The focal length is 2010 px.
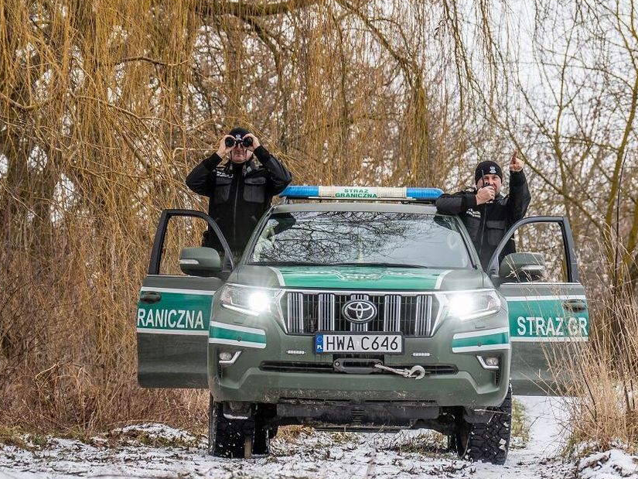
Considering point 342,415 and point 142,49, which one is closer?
point 342,415

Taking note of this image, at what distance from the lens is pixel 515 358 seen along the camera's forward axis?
1426cm

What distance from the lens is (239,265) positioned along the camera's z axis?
1355 cm

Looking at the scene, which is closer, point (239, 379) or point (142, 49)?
point (239, 379)

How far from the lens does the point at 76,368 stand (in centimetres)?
1632

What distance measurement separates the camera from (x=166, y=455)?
43.1ft

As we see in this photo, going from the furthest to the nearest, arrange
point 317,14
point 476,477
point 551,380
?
point 317,14 → point 551,380 → point 476,477

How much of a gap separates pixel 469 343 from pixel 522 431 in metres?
8.32

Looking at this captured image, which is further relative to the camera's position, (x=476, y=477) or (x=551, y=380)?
(x=551, y=380)

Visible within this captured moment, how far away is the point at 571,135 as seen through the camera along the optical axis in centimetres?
3469

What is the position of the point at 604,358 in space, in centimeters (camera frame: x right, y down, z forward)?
(203, 85, 1422)

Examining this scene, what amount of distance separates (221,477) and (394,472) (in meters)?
1.83

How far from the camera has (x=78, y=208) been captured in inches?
603

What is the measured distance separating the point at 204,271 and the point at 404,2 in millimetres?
4624

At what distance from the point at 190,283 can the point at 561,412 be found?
4.08 meters

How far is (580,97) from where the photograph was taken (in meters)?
33.4

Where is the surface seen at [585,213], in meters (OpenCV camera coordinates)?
(4.76, -0.46, 35.87)

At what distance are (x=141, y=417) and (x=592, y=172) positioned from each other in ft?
67.5

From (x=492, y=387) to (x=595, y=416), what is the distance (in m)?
1.81

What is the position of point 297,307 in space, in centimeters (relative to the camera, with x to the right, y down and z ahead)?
(-13, 42, 1226)

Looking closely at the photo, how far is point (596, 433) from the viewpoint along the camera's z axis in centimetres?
1372

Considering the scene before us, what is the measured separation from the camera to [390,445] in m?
16.2

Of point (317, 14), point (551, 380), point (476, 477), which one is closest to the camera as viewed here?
point (476, 477)
